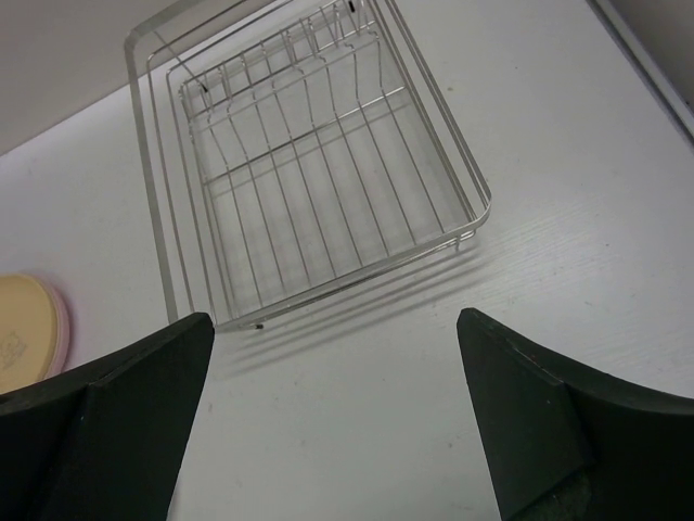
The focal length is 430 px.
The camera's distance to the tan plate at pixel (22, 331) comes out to 58.2 cm.
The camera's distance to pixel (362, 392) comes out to 43.5 cm.
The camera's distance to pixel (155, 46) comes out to 62.1 cm.
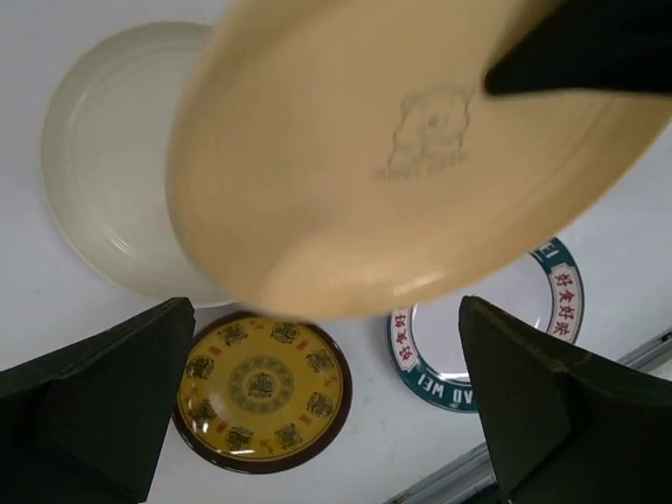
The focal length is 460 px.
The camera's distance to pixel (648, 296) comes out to 43.3 cm.
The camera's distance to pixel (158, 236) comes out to 35.5 cm.
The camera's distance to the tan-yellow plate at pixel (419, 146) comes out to 18.6 cm.
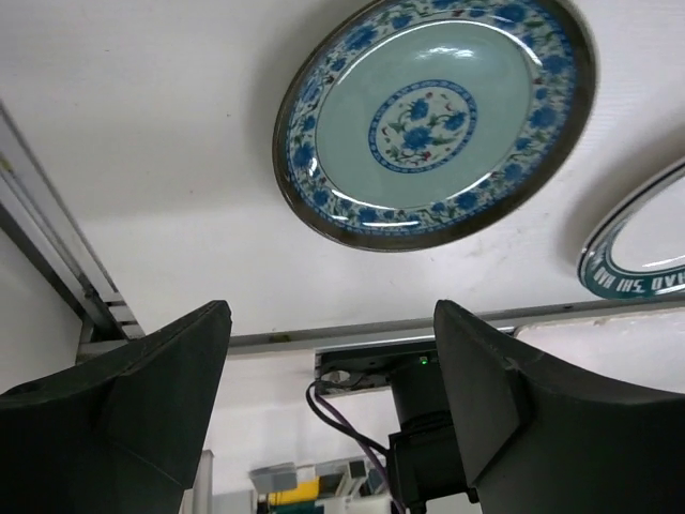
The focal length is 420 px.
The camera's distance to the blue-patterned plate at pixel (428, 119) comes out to 20.2 cm.
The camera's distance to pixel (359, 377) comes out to 44.4 cm.
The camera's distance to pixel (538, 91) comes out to 19.5 cm.
